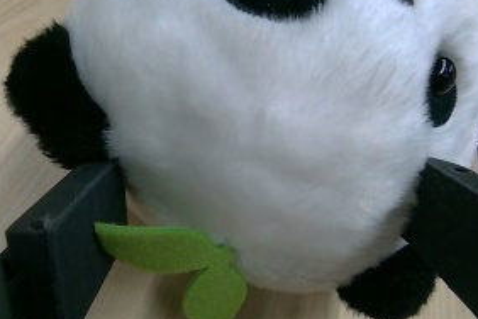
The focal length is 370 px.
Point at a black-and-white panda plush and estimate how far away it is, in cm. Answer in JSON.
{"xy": [272, 72], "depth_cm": 6.6}
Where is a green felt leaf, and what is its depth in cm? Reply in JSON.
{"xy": [214, 294], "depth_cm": 8.7}
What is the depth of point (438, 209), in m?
0.074
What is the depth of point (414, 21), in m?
0.070
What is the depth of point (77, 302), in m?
0.068
